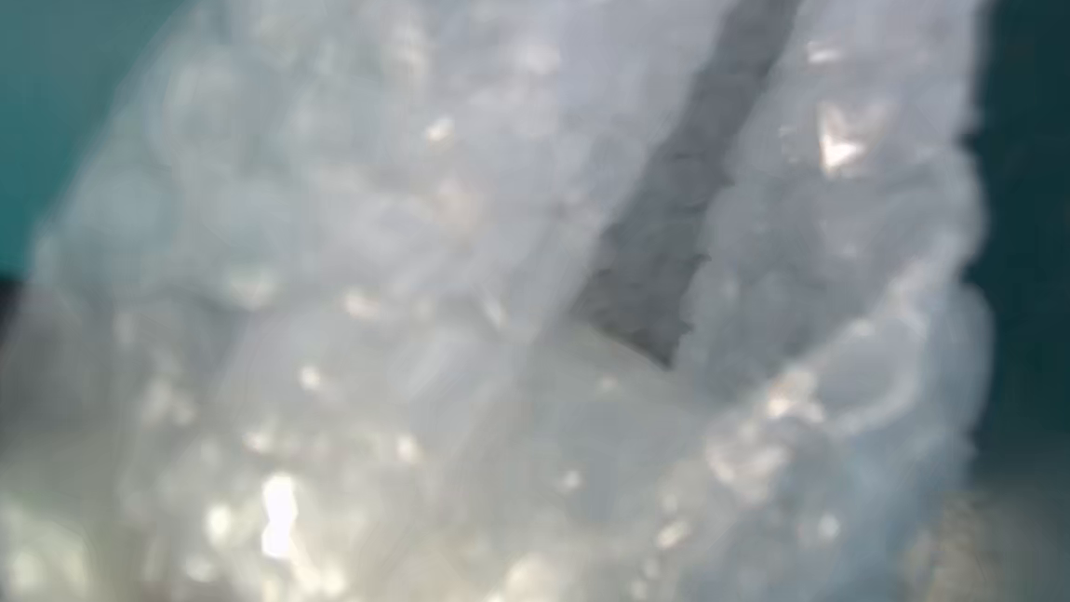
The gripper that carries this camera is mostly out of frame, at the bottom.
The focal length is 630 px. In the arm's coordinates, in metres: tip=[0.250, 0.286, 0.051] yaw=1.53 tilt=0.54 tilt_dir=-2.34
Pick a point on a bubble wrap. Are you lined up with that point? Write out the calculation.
Bubble wrap: pixel (540, 557)
Going straight down, the gripper lands at: (701, 459)
Offset right in the picture ≈ 0.001 m
Offset up in the picture ≈ 0.019 m (as if seen from straight overhead; perspective puts the point's pixel below the landing spot)
Picture right, in the arm's axes = (cos(yaw), sin(yaw)) = (cos(1.53), sin(1.53)) = (0.041, 0.999)
Picture up, in the arm's axes = (-sin(yaw), cos(yaw)) = (-0.999, 0.041)
Move = offset right × picture right + offset up × picture up = 0.001 × (0.041, 0.999) + 0.019 × (-0.999, 0.041) = (-0.019, 0.002) m
Goal = tip + move = (0.250, 0.286) + (-0.019, 0.002) = (0.231, 0.288) m
Length of the move = √((-0.019)² + 0.002²) = 0.019 m
Lined up (within 0.02 m)? 0.019 < 0.02, so yes
